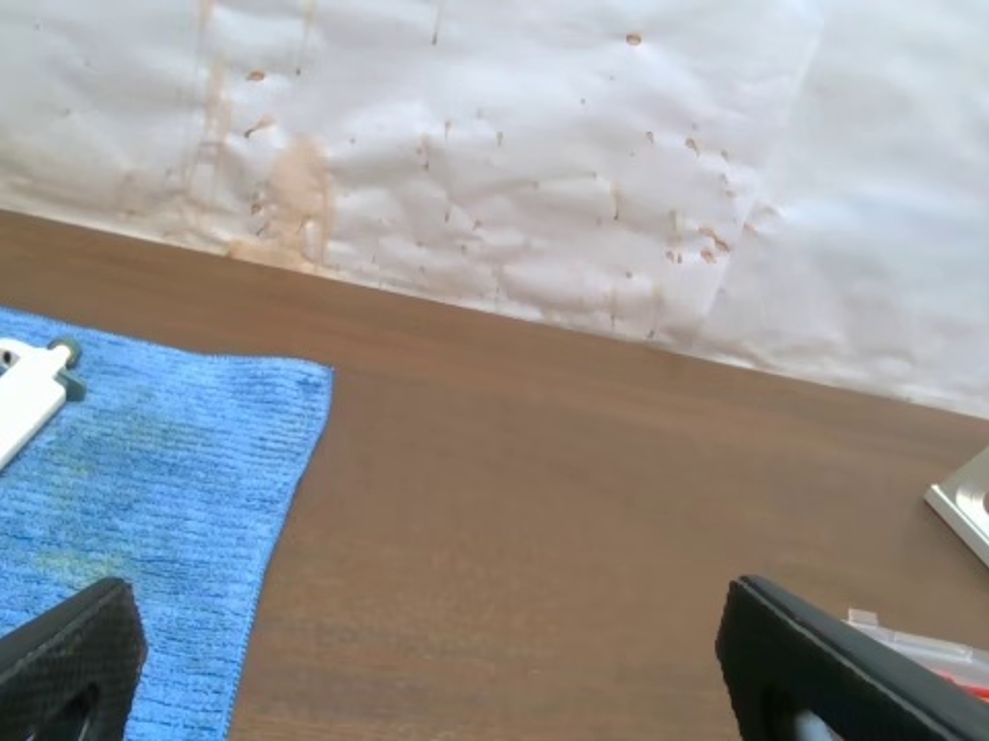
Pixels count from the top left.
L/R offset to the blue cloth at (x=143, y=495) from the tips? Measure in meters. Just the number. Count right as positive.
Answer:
-0.150
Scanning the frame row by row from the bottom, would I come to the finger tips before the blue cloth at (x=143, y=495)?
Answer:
yes
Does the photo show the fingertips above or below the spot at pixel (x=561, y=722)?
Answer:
above
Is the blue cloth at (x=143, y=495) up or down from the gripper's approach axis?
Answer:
down
